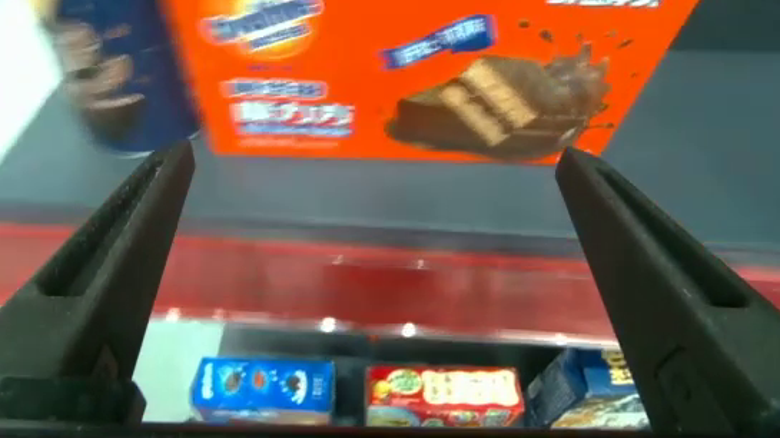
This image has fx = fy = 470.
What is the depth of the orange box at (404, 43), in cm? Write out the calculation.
True size ~ 17.9 cm
Endpoints: (179, 43), (669, 43)
Apparent size = 669 - 179 = 490 px
Distance from the camera = focal length * true size / apparent size = 470 * 17.9 / 490 = 17.2 cm
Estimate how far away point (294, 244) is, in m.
0.199
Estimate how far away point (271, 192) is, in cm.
21.0
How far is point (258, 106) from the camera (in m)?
0.202
